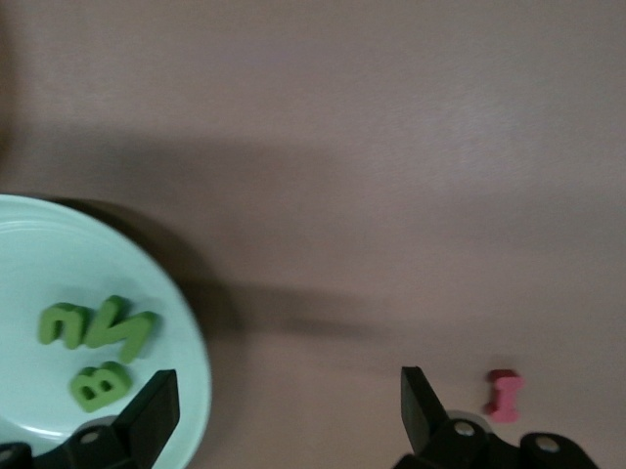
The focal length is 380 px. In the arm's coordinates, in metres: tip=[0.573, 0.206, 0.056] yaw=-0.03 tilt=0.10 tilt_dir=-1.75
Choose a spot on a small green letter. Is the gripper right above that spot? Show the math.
Small green letter: pixel (68, 318)
Spot straight below the gripper: (297, 314)
Offset right in the image ≈ -0.127 m
Offset up in the image ≈ 0.004 m
Image right, in the arm's axes = (cos(yaw), sin(yaw)) = (cos(-0.03), sin(-0.03)) = (1.000, -0.030)
Image up, in the arm's axes = (-sin(yaw), cos(yaw)) = (0.030, 1.000)
Move = offset right × image right + offset up × image up = -0.127 × (1.000, -0.030) + 0.004 × (0.030, 1.000) = (-0.127, 0.008) m
Goal = tip + move = (0.573, 0.206) + (-0.127, 0.008) = (0.446, 0.214) m
Distance to move = √((-0.127)² + 0.008²) = 0.127 m
Lined up (within 0.02 m)? 0.127 ≥ 0.02, so no
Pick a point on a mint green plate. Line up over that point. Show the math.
Mint green plate: pixel (60, 254)
Spot straight below the gripper: (297, 314)
Offset right in the image ≈ -0.132 m
Offset up in the image ≈ 0.039 m
Image right, in the arm's axes = (cos(yaw), sin(yaw)) = (cos(-0.03), sin(-0.03)) = (1.000, -0.030)
Image up, in the arm's axes = (-sin(yaw), cos(yaw)) = (0.030, 1.000)
Move = offset right × image right + offset up × image up = -0.132 × (1.000, -0.030) + 0.039 × (0.030, 1.000) = (-0.131, 0.043) m
Goal = tip + move = (0.573, 0.206) + (-0.131, 0.043) = (0.442, 0.249) m
Distance to move = √((-0.131)² + 0.043²) = 0.138 m
Already lined up (within 0.02 m)? 0.138 ≥ 0.02, so no
